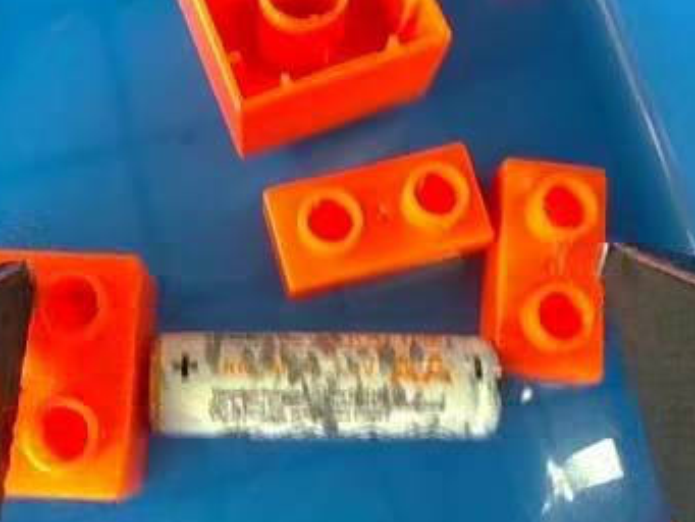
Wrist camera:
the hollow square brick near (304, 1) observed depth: 12.0 cm.
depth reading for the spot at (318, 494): 11.5 cm.
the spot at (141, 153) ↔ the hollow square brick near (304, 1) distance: 3.4 cm.
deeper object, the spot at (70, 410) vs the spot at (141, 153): The spot at (141, 153).
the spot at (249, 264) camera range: 12.1 cm.
